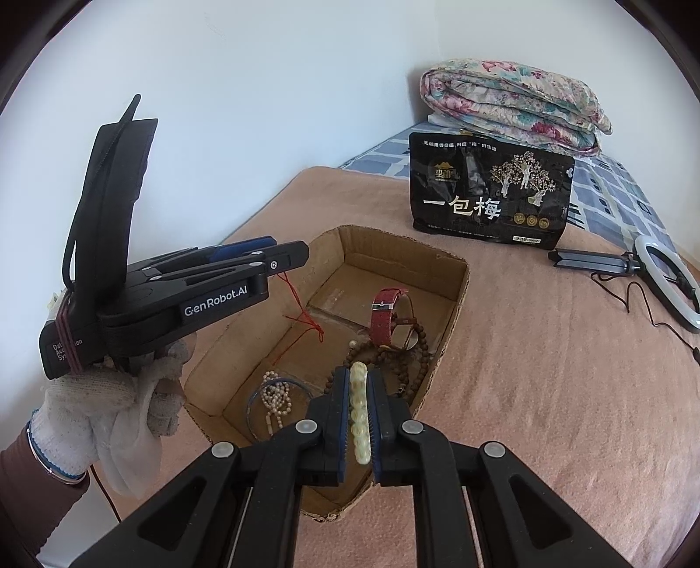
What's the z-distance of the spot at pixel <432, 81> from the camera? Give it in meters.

Roughly 0.702 m from the viewpoint.

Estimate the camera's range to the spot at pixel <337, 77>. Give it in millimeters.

Depth: 502 mm.

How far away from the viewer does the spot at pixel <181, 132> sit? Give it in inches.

The camera is 11.7 in from the spot at pixel <181, 132>.

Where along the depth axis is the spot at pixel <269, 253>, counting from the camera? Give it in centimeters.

It's about 16.2 cm away.

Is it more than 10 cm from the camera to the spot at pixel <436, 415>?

yes

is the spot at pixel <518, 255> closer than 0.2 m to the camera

no

